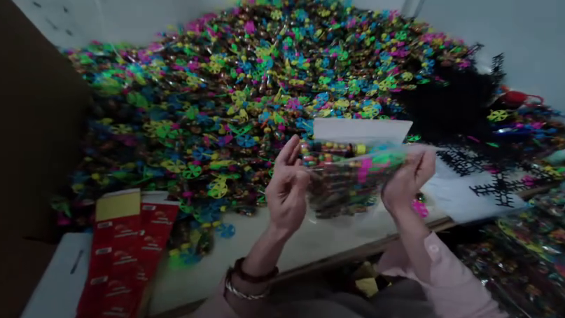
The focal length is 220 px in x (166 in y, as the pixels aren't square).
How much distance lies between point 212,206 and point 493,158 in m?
0.809

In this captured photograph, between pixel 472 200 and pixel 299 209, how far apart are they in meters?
0.549

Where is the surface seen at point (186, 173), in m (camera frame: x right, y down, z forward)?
(-0.218, 0.043, 0.562)

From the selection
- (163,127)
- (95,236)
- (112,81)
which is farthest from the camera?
(112,81)

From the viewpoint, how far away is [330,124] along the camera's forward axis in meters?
0.253

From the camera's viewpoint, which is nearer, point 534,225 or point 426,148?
point 426,148

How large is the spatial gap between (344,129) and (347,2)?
101.6 cm

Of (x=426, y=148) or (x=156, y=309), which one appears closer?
(x=426, y=148)

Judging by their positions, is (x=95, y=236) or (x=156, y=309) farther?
(x=95, y=236)

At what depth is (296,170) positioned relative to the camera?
0.257 meters

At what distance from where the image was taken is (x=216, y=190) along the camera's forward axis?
0.502m

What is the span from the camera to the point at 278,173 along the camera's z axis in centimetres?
26.7

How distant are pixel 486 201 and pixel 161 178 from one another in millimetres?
845

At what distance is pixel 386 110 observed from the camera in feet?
2.364

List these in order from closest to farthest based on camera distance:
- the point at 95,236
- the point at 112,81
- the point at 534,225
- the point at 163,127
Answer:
the point at 534,225
the point at 95,236
the point at 163,127
the point at 112,81

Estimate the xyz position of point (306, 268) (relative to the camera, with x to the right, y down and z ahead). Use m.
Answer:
(0.049, 0.289, 0.447)

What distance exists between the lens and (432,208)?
516mm

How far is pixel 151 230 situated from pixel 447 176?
2.494 ft

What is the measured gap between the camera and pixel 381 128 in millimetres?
244

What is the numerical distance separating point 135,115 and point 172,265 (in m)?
0.531

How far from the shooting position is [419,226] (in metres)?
0.270

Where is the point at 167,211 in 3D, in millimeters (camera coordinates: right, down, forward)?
(-241, 148, 529)

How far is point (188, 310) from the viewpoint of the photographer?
1.210 feet
